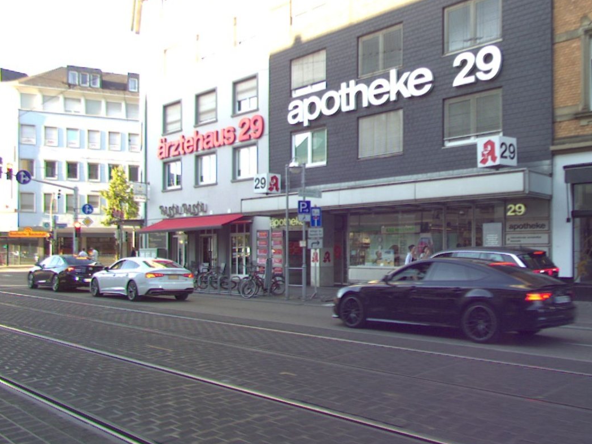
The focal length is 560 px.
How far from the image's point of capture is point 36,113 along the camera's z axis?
2219 inches

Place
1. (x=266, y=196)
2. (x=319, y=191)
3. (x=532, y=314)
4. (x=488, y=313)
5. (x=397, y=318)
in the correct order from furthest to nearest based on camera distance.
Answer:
1. (x=266, y=196)
2. (x=319, y=191)
3. (x=397, y=318)
4. (x=488, y=313)
5. (x=532, y=314)

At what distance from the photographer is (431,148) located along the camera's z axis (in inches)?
744

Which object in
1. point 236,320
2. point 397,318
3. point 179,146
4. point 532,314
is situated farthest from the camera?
point 179,146

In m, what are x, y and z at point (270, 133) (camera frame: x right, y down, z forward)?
(-1.05, -3.81, 25.53)

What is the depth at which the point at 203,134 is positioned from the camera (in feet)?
97.7

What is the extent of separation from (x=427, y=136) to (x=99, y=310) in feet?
37.6

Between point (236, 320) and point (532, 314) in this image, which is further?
point (236, 320)

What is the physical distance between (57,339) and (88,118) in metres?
51.8

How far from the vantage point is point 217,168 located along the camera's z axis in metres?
28.8

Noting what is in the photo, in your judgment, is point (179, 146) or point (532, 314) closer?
point (532, 314)

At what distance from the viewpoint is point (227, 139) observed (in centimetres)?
2807

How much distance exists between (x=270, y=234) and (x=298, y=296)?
229 inches

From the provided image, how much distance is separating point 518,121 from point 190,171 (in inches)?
735

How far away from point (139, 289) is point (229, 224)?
29.8ft

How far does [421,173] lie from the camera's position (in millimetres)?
19148

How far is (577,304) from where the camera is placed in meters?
8.08

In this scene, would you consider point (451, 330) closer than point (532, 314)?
No

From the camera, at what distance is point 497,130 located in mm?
17070

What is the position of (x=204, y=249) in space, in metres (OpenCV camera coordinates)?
(-4.69, 1.44, 30.37)

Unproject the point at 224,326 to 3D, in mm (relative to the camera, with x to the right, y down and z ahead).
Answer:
(-1338, 1958, 11016)

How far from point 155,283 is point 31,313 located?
4043 millimetres

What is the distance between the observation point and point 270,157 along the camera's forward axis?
83.2 feet
